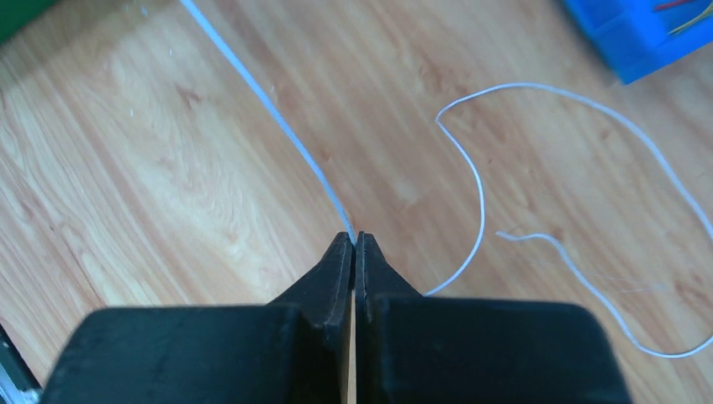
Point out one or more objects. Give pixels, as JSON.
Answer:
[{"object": "thin white wire", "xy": [278, 117]}]

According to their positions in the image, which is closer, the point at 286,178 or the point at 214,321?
the point at 214,321

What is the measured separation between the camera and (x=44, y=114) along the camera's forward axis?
267 mm

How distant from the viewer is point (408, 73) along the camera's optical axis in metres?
0.272

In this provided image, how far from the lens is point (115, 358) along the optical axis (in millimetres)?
31

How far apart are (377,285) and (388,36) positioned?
0.235 m

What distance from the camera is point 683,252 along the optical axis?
0.266 metres

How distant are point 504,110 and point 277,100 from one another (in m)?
0.171

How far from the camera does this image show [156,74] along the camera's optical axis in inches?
10.61

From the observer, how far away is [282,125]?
0.268m

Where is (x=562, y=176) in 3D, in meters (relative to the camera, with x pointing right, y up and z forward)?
(0.157, 0.018, 0.268)

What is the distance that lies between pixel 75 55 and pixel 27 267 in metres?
0.160

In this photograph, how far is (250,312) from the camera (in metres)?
0.034

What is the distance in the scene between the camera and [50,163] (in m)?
0.265

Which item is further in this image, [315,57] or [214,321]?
[315,57]

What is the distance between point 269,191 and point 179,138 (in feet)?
0.257

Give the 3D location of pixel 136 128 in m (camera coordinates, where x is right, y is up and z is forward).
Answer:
(-0.161, 0.053, 0.267)
